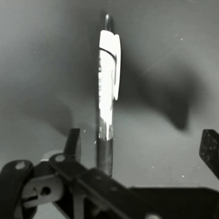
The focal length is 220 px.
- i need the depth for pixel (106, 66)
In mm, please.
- 154 millimeters.
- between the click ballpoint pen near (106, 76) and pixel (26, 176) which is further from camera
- The click ballpoint pen near (106, 76).
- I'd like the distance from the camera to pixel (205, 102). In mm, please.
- 176 millimeters.
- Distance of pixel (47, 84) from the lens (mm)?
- 158 millimeters.
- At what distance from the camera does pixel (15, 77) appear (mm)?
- 154 millimeters.
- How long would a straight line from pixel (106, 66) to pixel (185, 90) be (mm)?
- 64 millimeters.
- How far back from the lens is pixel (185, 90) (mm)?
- 171 millimeters.
